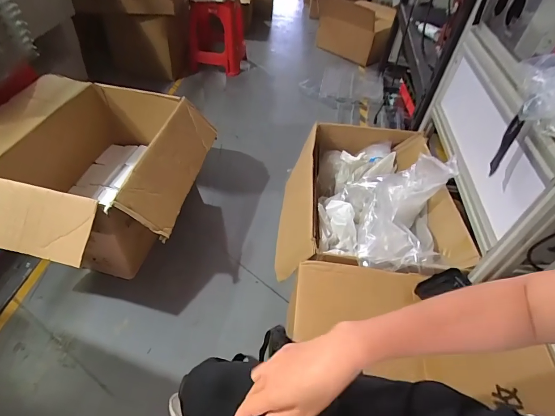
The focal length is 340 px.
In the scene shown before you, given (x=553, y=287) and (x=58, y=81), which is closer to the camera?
(x=553, y=287)

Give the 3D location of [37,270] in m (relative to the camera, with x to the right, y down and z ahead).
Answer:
(-0.863, 0.225, 1.143)

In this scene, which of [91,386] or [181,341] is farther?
[181,341]

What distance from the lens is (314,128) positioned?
1135 millimetres

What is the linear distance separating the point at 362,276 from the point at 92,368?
2.771 feet

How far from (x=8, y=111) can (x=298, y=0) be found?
1972 mm

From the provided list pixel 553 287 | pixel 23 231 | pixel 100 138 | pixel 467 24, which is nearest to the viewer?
pixel 553 287

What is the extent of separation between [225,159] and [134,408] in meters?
1.069

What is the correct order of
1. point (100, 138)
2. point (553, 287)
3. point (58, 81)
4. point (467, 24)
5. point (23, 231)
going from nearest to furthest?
point (553, 287)
point (23, 231)
point (467, 24)
point (58, 81)
point (100, 138)

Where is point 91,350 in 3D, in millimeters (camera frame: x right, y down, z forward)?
(-583, 448, 1012)

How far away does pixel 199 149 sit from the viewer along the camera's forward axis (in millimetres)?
1210

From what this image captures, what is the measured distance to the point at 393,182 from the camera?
102.4 centimetres

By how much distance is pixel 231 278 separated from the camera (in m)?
1.224

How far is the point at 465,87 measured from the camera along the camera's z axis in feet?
3.884

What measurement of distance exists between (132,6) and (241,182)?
103.8 cm

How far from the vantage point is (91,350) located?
1.014 metres

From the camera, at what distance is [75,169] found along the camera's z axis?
4.324 feet

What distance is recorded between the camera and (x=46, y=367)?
3.138ft

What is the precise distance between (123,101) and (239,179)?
24.04 inches

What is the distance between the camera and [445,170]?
0.970 meters

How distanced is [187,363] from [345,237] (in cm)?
61.7

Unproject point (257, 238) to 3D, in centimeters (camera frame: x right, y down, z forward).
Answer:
(-9.0, 13.1, 147.2)

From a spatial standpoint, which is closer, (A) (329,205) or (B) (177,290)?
(A) (329,205)
